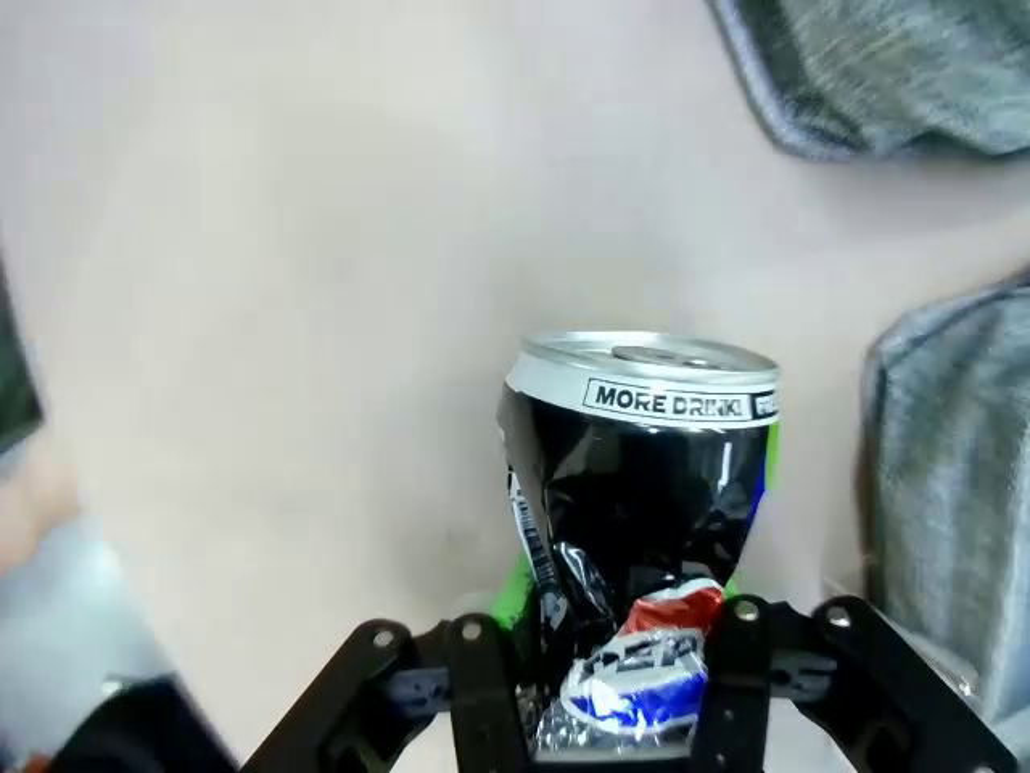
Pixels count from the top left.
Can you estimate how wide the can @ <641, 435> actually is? 5.2cm
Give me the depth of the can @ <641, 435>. 10.4cm
